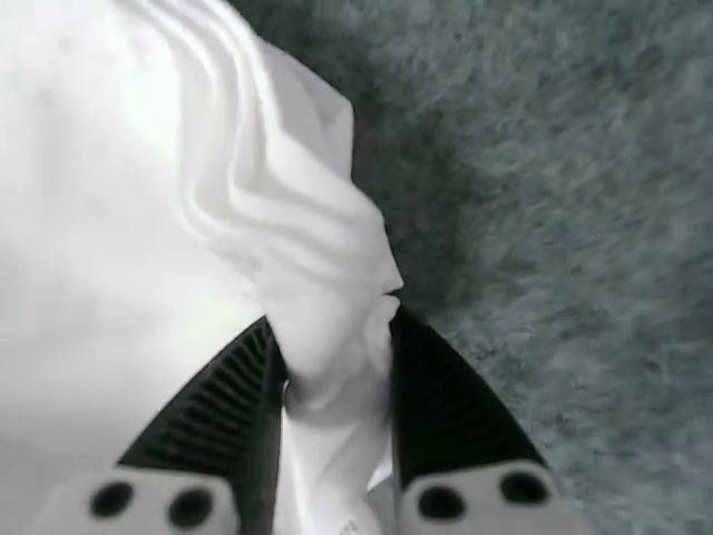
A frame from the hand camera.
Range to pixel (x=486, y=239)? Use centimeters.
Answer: It's about 11.3 centimeters away.
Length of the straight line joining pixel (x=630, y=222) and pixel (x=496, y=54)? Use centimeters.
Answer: 4.6 centimeters
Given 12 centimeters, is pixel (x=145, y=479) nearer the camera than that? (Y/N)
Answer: Y.
